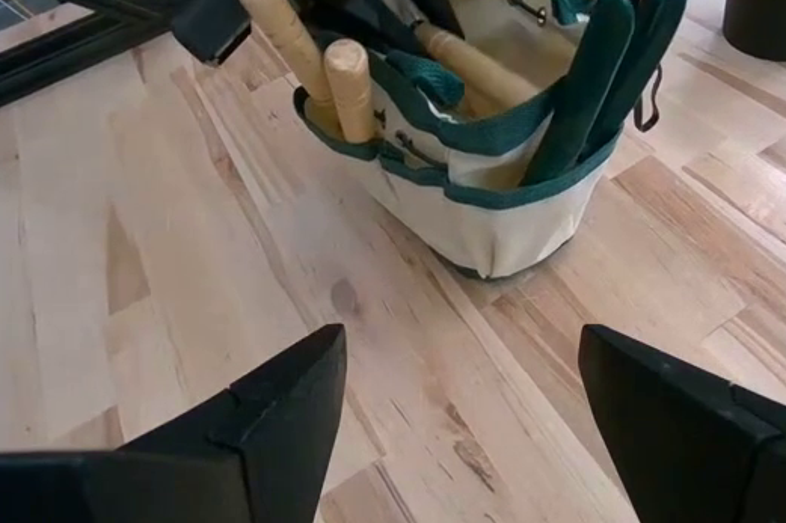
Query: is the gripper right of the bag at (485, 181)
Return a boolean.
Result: False
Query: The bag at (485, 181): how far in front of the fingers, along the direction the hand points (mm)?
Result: About 125 mm
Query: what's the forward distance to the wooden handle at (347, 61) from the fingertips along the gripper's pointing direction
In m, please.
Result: About 0.109 m
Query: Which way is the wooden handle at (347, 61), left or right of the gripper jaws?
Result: Left
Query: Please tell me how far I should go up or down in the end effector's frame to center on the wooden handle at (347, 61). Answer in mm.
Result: 61 mm up
